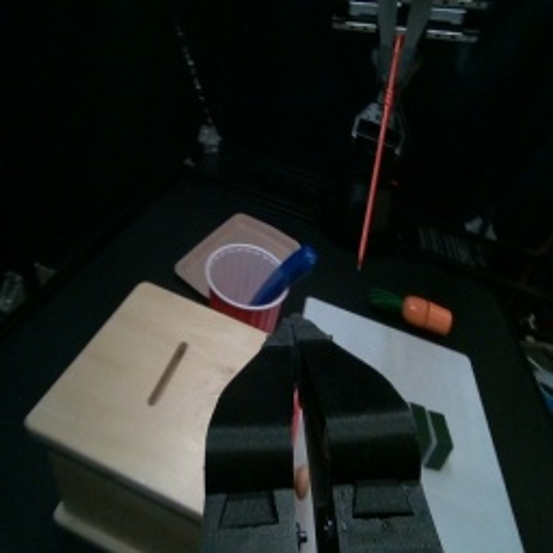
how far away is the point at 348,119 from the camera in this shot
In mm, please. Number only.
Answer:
799
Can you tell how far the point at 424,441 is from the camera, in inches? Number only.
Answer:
14.3
